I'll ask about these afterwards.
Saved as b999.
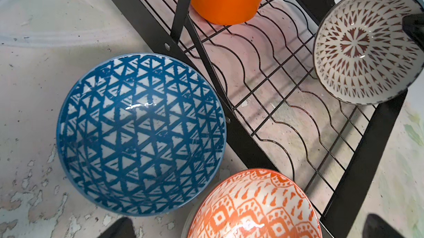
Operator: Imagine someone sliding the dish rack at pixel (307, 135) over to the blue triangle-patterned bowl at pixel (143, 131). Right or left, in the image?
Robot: Left.
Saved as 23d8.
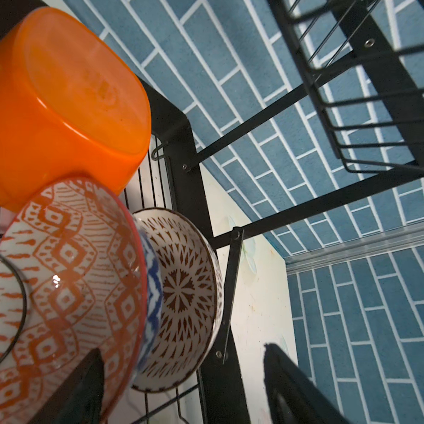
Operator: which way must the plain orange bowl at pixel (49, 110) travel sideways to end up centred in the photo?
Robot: Right.
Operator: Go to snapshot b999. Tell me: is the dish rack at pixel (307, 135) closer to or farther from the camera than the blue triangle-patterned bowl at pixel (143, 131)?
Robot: Farther.
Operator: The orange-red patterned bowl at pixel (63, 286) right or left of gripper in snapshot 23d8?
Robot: Left.
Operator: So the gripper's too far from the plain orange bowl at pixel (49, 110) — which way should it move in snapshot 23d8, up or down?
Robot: Up.
